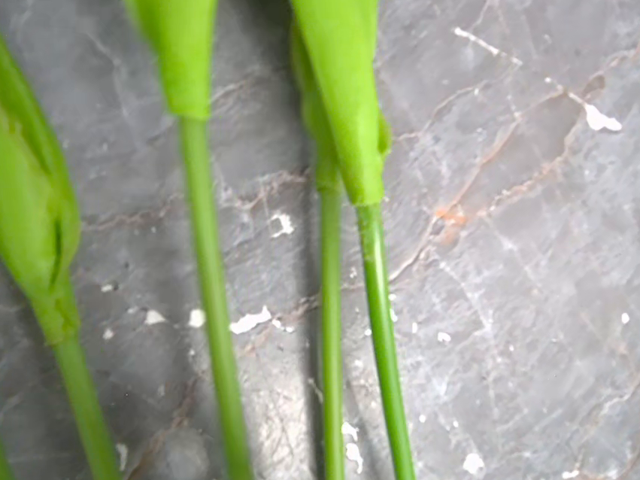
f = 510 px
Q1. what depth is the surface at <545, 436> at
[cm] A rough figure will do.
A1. 15 cm

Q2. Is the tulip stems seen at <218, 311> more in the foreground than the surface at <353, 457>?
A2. Yes

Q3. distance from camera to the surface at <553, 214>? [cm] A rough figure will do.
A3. 15 cm

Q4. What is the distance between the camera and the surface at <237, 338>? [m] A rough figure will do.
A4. 0.11 m

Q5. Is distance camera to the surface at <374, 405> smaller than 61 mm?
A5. No

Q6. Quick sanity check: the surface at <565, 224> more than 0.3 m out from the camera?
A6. No

